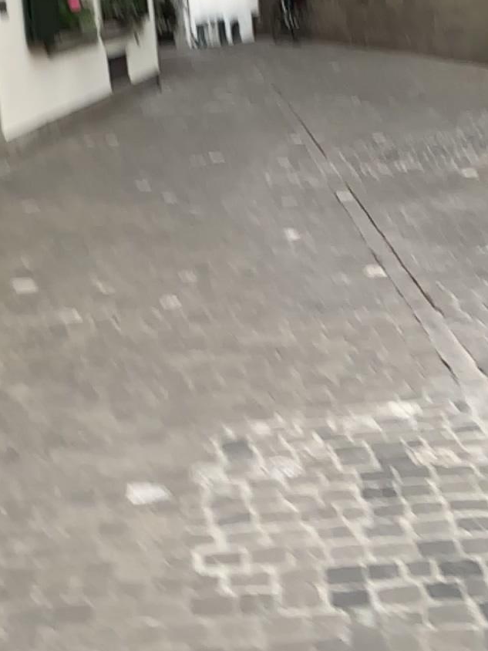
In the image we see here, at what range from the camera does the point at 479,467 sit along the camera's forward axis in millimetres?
3618

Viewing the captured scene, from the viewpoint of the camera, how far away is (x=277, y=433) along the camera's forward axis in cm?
397

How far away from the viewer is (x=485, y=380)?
168 inches

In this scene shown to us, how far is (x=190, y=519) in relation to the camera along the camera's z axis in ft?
11.2

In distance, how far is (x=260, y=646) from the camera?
9.14 feet

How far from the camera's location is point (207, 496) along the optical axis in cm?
355
